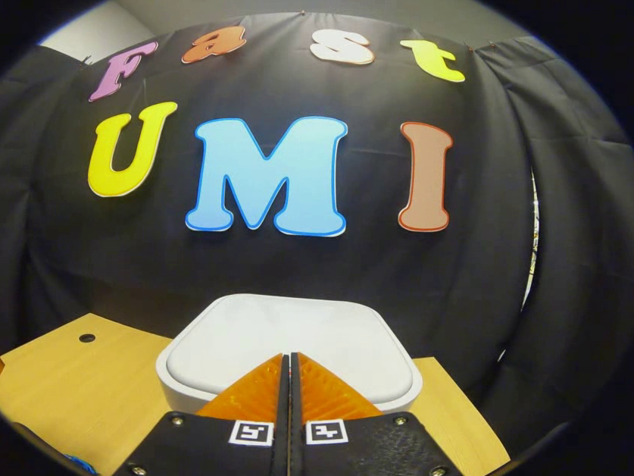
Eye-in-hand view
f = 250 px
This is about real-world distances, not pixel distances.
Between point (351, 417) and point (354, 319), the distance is 7.7 inches.
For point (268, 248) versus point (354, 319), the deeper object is point (268, 248).
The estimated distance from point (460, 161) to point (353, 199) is 13.4 inches.
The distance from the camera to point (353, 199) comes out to 19.9 inches.
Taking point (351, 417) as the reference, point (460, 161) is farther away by 18.1 inches.
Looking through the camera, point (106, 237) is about 18.3 inches away.
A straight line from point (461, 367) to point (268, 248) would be 29.0 inches long.
